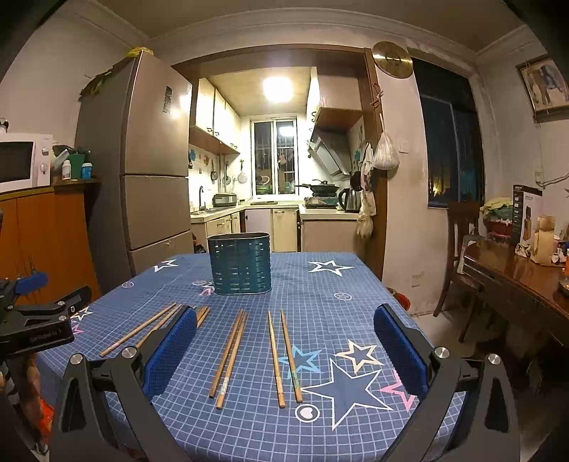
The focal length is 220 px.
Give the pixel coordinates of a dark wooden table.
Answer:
(522, 270)

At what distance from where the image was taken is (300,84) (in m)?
2.15

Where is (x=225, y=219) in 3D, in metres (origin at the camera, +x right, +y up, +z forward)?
(-0.610, 0.236, 2.229)

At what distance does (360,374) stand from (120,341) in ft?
1.33

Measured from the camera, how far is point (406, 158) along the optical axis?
1.27 meters

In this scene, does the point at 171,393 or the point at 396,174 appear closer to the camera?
the point at 171,393

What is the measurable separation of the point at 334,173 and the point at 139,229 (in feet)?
7.42

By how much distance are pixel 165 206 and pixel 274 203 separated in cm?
229.1

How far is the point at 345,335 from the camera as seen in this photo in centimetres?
33.8

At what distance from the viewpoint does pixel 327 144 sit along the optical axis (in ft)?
6.86

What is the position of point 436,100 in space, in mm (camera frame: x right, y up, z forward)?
(1284, 1188, 1201)

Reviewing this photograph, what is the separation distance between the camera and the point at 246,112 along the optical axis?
307.4cm

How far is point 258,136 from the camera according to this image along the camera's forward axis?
3418 millimetres

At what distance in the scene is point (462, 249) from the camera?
1.27 metres

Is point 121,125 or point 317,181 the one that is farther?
point 317,181

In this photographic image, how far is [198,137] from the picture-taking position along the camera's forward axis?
2.12 metres

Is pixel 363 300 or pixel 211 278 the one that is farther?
pixel 211 278

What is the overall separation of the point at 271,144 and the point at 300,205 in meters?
1.57
